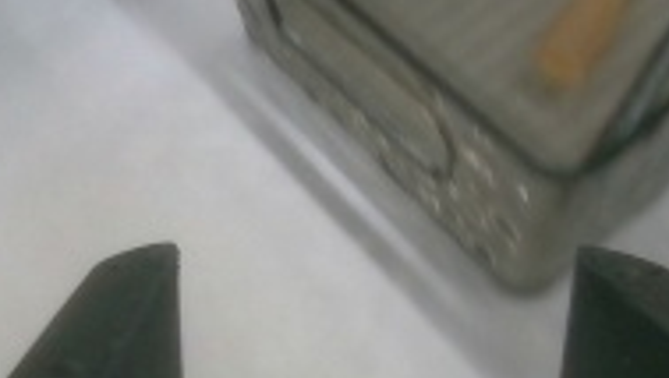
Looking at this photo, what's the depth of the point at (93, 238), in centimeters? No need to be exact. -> 26
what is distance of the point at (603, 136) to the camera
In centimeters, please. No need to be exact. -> 26
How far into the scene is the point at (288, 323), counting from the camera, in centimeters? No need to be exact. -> 24
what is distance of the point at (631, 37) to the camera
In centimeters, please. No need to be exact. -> 28
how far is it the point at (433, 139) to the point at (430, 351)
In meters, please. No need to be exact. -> 0.07
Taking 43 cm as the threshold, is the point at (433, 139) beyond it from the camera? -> no
